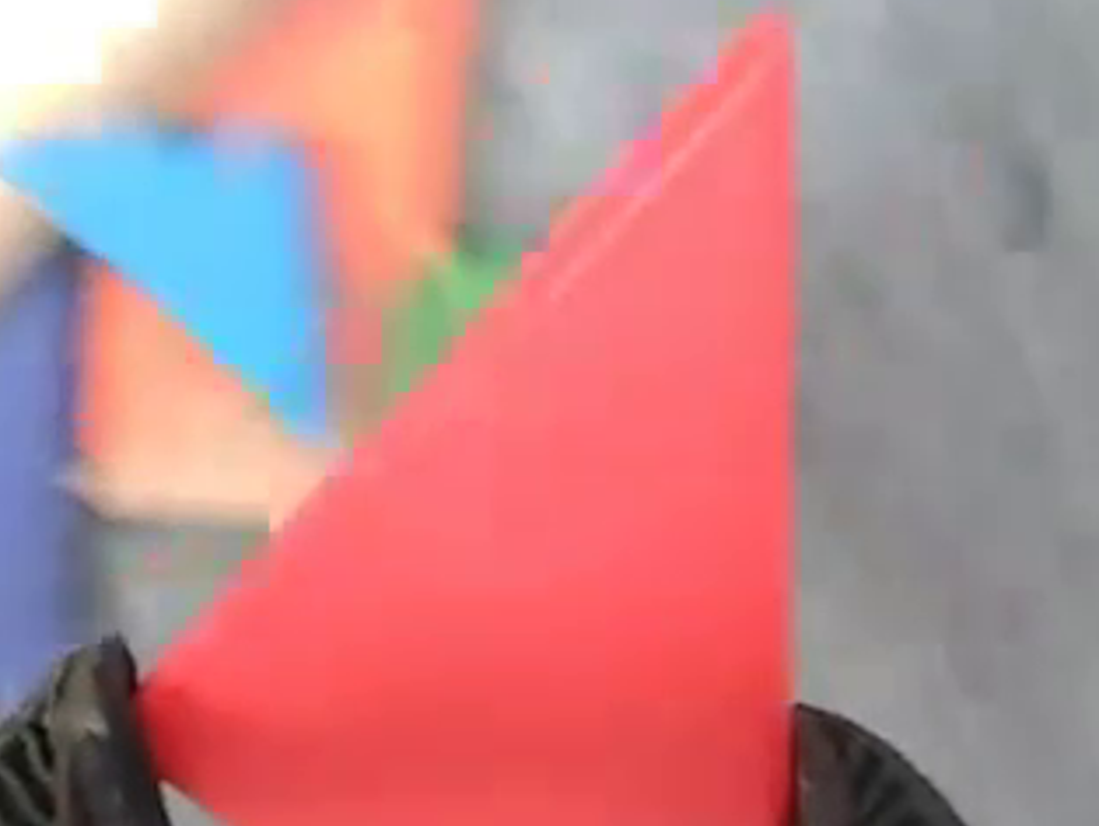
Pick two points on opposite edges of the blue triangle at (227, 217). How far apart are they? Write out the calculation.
True size ≈ 2.3 cm
Endpoints: (156, 301), (288, 147)
Apparent size = √((288 - 156)² + (301 - 147)²) = 203 px
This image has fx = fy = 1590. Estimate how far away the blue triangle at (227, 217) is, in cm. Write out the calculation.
Distance from the camera = focal length × true size / apparent size = 1590 × 2.3 / 203 = 18.0 cm
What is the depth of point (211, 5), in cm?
17.6
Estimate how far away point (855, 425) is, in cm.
21.0
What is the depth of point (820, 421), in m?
0.209
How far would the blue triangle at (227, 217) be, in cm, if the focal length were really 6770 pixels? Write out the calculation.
Distance from the camera = focal length × true size / apparent size = 6770 × 2.3 / 203 = 76.7 cm
